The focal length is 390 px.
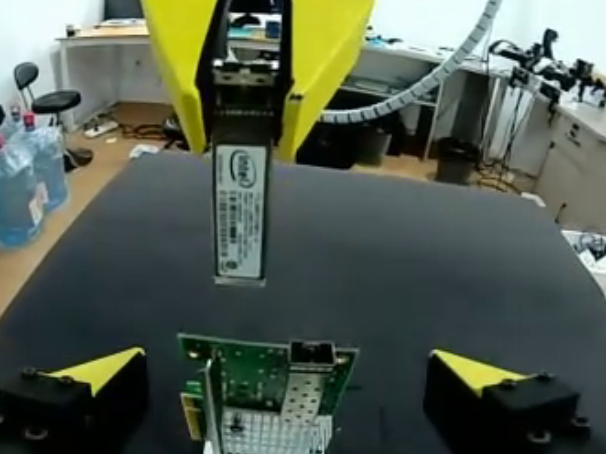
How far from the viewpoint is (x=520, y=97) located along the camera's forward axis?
82.37 inches

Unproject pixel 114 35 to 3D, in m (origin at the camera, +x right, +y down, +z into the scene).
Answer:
(-1.200, -1.225, 2.037)

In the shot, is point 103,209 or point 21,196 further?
point 21,196

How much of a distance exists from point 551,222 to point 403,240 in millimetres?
305

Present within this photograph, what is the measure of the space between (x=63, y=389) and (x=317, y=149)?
2.27 m

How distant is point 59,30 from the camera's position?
2.01 meters

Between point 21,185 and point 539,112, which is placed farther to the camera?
point 539,112

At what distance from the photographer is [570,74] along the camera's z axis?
5.041 feet

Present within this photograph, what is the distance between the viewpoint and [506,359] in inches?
12.35

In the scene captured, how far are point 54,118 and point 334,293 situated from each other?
2.33 meters

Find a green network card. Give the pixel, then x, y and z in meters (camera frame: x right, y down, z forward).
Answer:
(268, 399), at (-0.014, 0.073, 0.150)

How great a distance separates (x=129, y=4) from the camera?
95.70 inches

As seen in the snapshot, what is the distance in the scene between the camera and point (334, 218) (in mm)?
477

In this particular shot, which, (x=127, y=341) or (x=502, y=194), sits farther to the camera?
(x=502, y=194)

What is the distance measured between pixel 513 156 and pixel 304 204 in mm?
2344

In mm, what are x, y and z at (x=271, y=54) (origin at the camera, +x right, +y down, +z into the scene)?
(-173, -1001, 2069)

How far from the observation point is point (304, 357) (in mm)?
125

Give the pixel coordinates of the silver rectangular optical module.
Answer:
(240, 198)

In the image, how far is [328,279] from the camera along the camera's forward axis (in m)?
0.39
